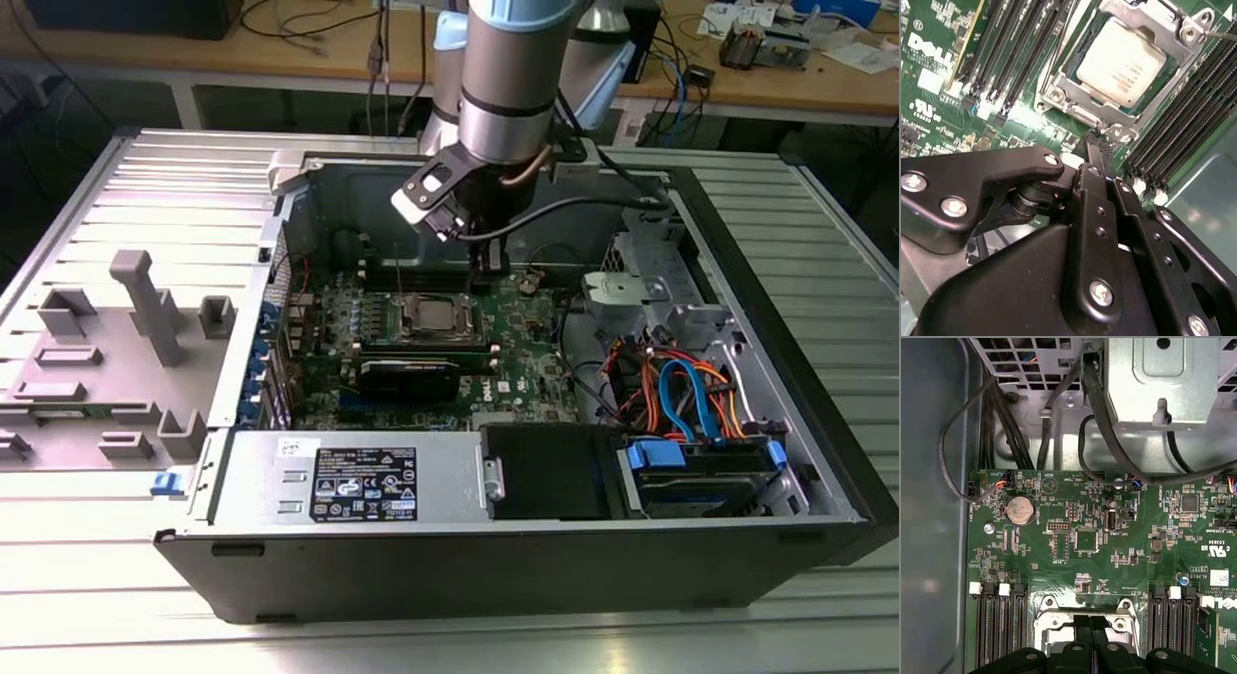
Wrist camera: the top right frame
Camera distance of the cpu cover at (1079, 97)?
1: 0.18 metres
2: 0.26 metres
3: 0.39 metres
1
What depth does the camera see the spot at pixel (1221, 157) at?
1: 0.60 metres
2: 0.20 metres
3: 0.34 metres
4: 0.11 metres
2
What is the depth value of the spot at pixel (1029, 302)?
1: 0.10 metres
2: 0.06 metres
2
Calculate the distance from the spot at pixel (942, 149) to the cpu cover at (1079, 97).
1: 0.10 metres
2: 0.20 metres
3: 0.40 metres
1
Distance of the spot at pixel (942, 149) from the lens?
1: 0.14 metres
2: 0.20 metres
2
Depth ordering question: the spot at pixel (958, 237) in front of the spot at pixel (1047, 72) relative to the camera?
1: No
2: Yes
2
